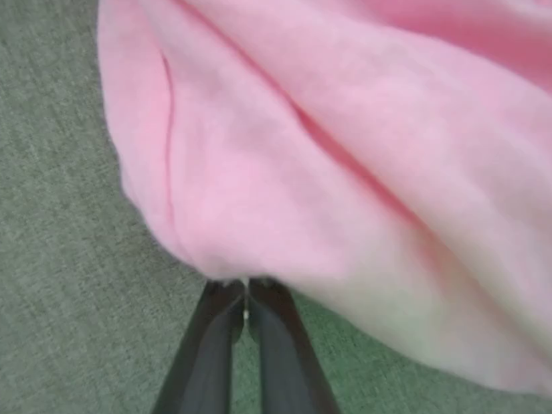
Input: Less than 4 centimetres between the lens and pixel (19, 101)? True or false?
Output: false
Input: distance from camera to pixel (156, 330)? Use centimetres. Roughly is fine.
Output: 10 centimetres
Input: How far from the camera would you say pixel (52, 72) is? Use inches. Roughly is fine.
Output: 3 inches
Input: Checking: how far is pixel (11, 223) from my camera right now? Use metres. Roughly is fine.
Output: 0.09 metres
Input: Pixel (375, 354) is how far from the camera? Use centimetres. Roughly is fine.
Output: 11 centimetres
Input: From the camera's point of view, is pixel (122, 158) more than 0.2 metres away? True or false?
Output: false
